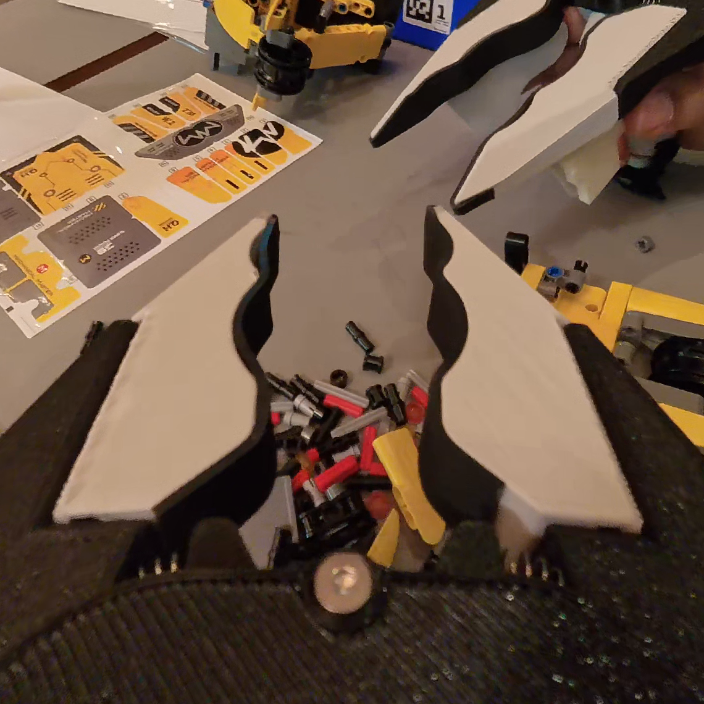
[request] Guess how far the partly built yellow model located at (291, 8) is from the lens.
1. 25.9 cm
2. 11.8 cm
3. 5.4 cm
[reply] 1. 25.9 cm
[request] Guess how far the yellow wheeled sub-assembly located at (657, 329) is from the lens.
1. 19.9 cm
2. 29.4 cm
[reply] 1. 19.9 cm
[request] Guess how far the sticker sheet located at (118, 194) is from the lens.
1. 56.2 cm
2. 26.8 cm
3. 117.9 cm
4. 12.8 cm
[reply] 2. 26.8 cm
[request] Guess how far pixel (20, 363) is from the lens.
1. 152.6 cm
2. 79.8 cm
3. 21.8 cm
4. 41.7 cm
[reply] 3. 21.8 cm
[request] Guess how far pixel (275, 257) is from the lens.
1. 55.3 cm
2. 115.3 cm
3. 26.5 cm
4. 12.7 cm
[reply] 4. 12.7 cm
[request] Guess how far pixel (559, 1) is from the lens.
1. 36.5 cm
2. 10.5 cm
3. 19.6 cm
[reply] 3. 19.6 cm
